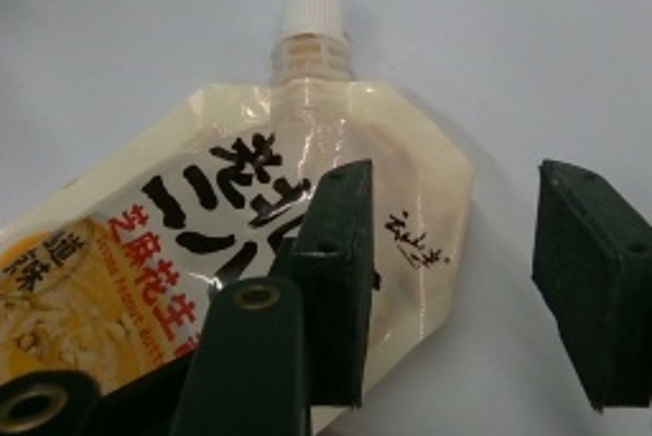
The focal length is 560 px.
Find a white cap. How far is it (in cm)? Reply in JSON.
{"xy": [314, 8], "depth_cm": 15.1}
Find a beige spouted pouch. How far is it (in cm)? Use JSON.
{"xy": [82, 289], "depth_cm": 12.0}
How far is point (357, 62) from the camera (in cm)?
16.3
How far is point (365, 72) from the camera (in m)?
0.161
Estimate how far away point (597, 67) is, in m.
0.156
